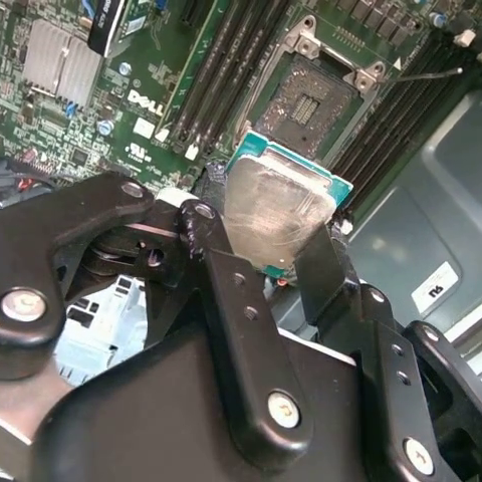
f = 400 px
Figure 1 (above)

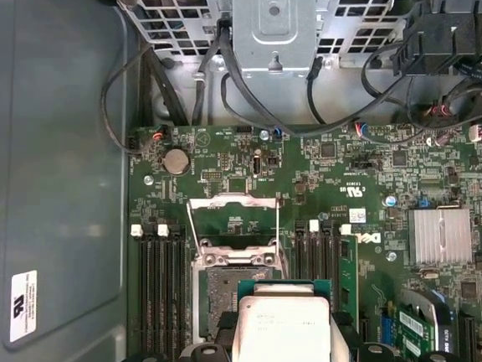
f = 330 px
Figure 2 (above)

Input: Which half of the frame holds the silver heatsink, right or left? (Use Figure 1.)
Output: Left.
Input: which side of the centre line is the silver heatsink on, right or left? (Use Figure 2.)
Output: Right.
